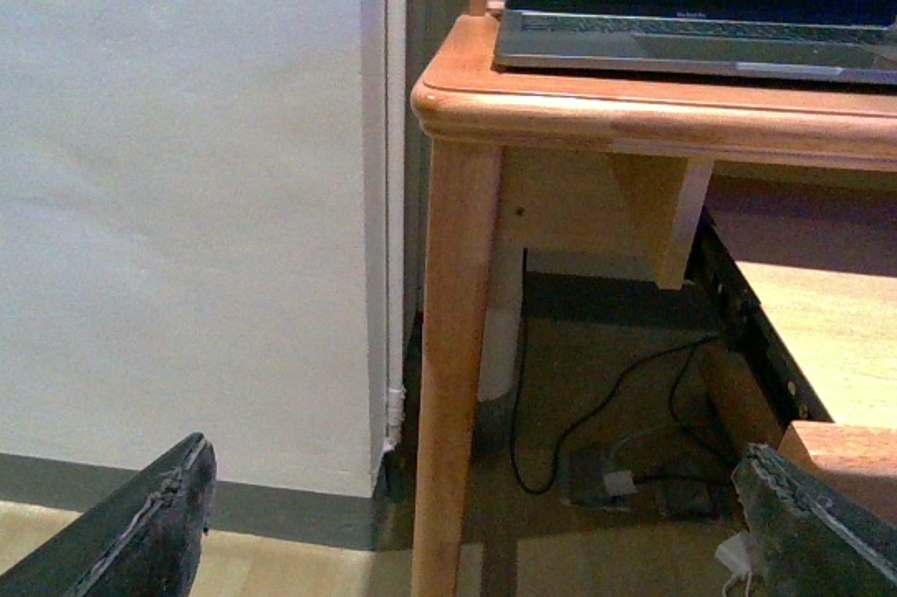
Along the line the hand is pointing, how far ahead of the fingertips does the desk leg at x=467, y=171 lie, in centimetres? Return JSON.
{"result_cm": 27.4}
